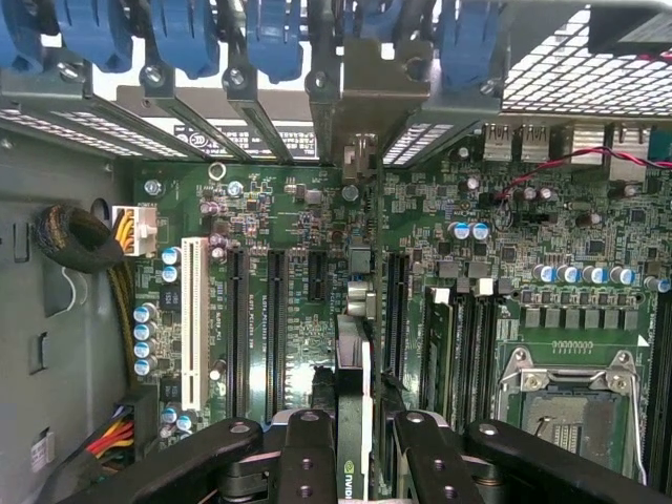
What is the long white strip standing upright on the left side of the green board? It is an expansion card slot.
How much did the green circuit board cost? Can't tell from the photo.
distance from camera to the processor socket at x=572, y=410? 8.6 inches
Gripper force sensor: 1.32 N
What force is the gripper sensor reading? The gripper force sensor reads 1.32 N.
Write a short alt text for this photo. A black robot gripper holds a card over a green circuit board inside an open computer case.
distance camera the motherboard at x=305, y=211 8.3 inches
